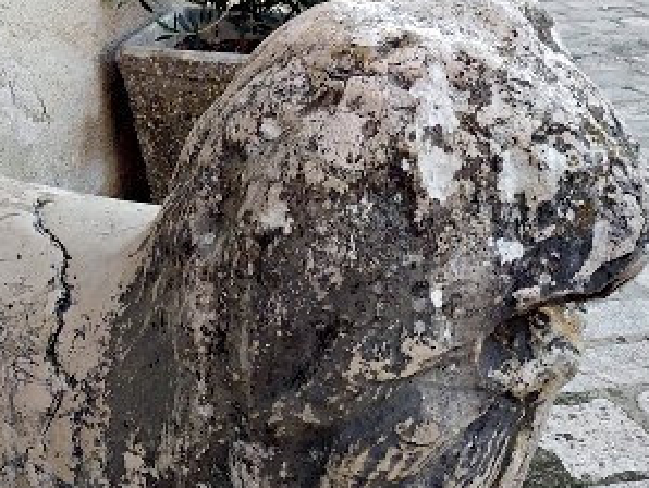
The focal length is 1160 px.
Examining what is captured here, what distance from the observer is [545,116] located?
135cm

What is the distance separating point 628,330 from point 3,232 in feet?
6.94

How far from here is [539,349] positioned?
1.40 meters

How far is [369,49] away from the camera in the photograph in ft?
4.42

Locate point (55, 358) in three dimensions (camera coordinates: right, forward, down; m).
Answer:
(-0.38, 1.63, 0.16)

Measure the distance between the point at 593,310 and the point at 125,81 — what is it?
153 cm

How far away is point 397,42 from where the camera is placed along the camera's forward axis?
53.1 inches

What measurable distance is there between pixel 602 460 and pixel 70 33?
176 centimetres

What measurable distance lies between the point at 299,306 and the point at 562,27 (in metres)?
5.74

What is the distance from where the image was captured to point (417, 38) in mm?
1352

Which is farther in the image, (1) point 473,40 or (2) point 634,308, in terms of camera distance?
(2) point 634,308

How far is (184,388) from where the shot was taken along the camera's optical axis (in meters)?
1.48

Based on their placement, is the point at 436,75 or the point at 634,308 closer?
the point at 436,75

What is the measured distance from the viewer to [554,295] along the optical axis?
1.36m

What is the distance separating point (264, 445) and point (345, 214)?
1.06 feet

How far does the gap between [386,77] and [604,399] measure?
6.12 feet

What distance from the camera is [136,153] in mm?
3649

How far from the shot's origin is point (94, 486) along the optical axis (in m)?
1.61

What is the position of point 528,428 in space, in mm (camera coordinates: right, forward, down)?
(252, 1481, 229)

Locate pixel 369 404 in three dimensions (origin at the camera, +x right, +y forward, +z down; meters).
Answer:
(0.05, 1.34, 0.18)

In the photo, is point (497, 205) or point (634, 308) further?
point (634, 308)
